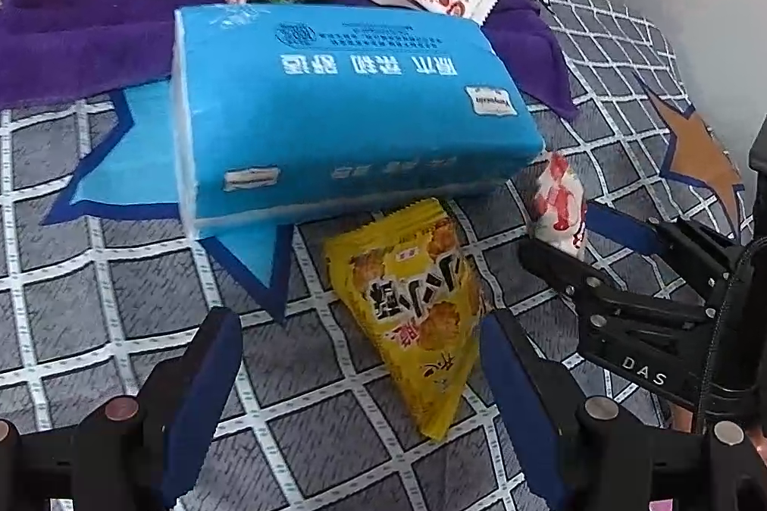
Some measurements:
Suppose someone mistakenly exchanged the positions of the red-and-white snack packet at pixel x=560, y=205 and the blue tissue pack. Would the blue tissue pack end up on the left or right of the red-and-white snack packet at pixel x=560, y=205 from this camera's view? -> right
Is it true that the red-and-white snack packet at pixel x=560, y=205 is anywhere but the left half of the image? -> yes
